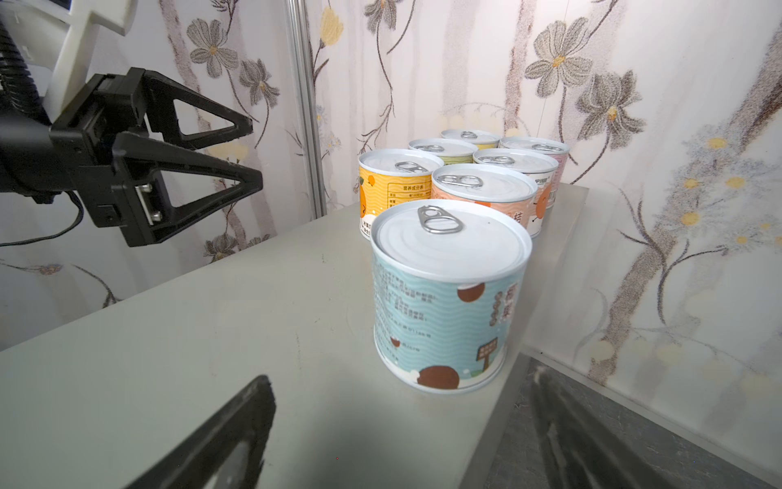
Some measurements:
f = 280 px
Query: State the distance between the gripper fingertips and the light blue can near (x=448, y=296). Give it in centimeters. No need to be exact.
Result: The gap between the jaw tips and the light blue can near (x=448, y=296) is about 4 centimeters.
